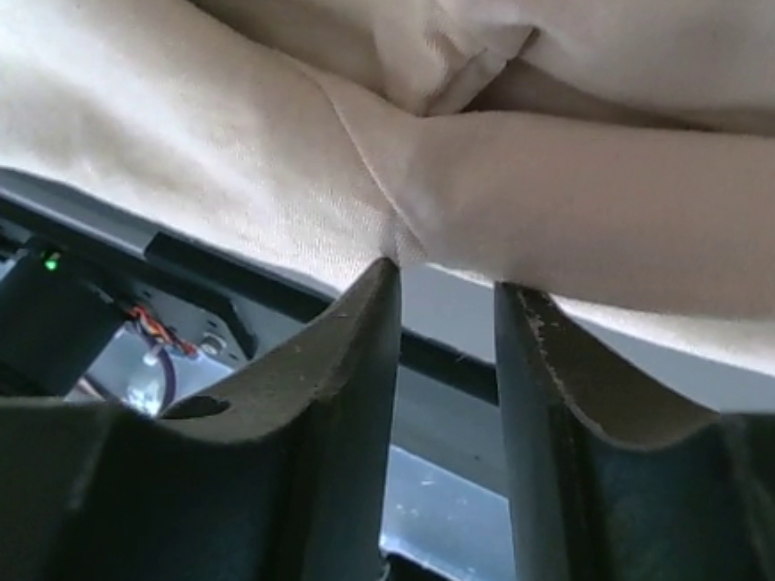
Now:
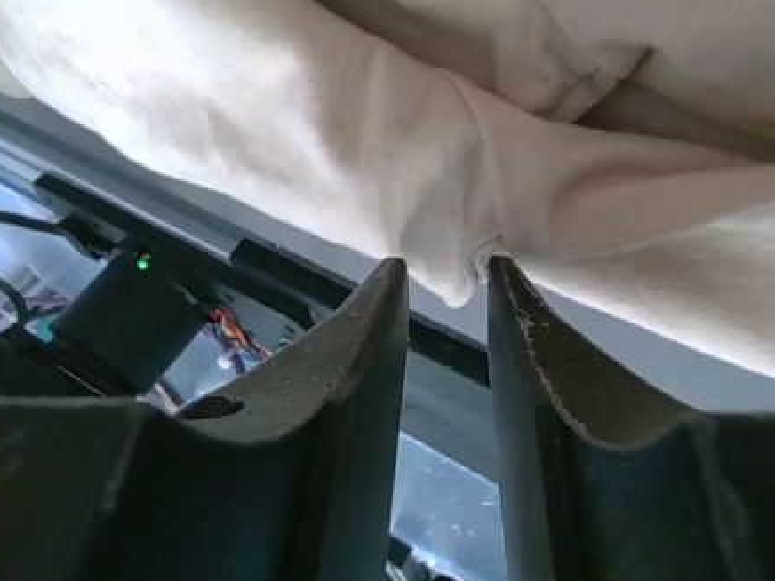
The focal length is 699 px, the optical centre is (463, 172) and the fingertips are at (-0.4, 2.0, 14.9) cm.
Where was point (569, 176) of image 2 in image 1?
[468, 163]
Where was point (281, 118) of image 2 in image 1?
[164, 121]
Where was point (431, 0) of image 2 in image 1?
out of view
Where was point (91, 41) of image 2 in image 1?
out of view
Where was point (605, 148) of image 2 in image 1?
[500, 134]
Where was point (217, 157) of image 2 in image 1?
[86, 160]
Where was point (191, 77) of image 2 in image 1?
[63, 77]
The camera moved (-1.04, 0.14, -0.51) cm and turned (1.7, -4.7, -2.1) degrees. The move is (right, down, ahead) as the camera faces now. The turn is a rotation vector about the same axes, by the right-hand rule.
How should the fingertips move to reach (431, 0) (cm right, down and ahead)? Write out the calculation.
Match in image 1: out of view, so can't triangulate
Depth by eye ≈ 13.8 cm
Right of the camera = (x − centre x) × depth / focal length = (431 − 463) × 13.8 / 699 = -0.6 cm
Down from the camera = (y − centre y) × depth / focal length = (0 − 172) × 13.8 / 699 = -3.4 cm
From the fingertips = (right, down, depth) − fingertips = (-0.6, -3.4, 13.8) − (-0.4, 2.0, 14.9) = (-0.2, -5.4, -1.1) cm
Is that point where the fingertips would close? no
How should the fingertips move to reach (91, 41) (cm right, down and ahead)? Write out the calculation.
Match in image 1: out of view, so can't triangulate
Depth by eye ≈ 19.0 cm
Right of the camera = (x − centre x) × depth / focal length = (91 − 463) × 19.0 / 699 = -10.1 cm
Down from the camera = (y − centre y) × depth / focal length = (41 − 172) × 19.0 / 699 = -3.6 cm
From the fingertips = (right, down, depth) − fingertips = (-10.1, -3.6, 19.0) − (-0.4, 2.0, 14.9) = (-9.7, -5.6, 4.1) cm
Is that point where the fingertips would close? no
